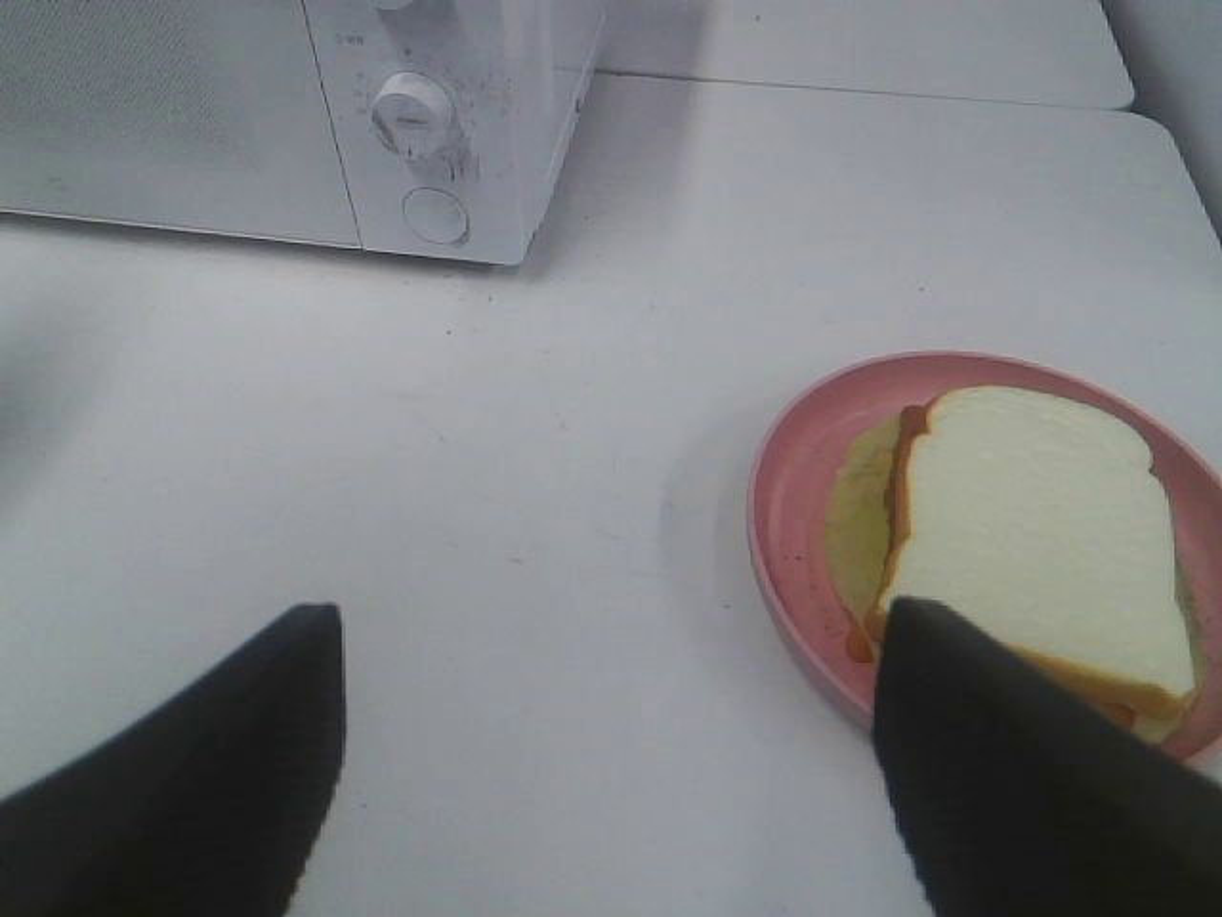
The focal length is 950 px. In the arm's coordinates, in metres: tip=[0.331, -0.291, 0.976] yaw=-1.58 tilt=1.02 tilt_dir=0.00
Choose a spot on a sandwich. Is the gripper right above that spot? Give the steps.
Sandwich: at (1032, 545)
Going straight down, the gripper lands: below the image
Error right in the image ≈ 0.163 m
Error up in the image ≈ 0.133 m
Image right, in the arm's axes = (cos(yaw), sin(yaw)) = (cos(-1.58), sin(-1.58)) = (-0.009, -1.000)
Image up, in the arm's axes = (-sin(yaw), cos(yaw)) = (1.000, -0.009)
Move = error right × image right + error up × image up = 0.163 × (-0.009, -1.000) + 0.133 × (1.000, -0.009) = (0.132, -0.164) m
New position = tip + move = (0.331, -0.291) + (0.132, -0.164) = (0.463, -0.455) m
Distance to move = √(0.132² + (-0.164)²) = 0.211 m
Lined up (within 0.02 m)? 0.211 ≥ 0.02, so no
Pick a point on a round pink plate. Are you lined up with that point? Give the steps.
Round pink plate: at (793, 478)
Going straight down, the gripper lands: below the image
Error right in the image ≈ 0.088 m
Error up in the image ≈ 0.193 m
Image right, in the arm's axes = (cos(yaw), sin(yaw)) = (cos(-1.58), sin(-1.58)) = (-0.009, -1.000)
Image up, in the arm's axes = (-sin(yaw), cos(yaw)) = (1.000, -0.009)
Move = error right × image right + error up × image up = 0.088 × (-0.009, -1.000) + 0.193 × (1.000, -0.009) = (0.192, -0.090) m
New position = tip + move = (0.331, -0.291) + (0.192, -0.090) = (0.523, -0.381) m
Distance to move = √(0.192² + (-0.090)²) = 0.212 m
Lined up (within 0.02 m)? 0.212 ≥ 0.02, so no
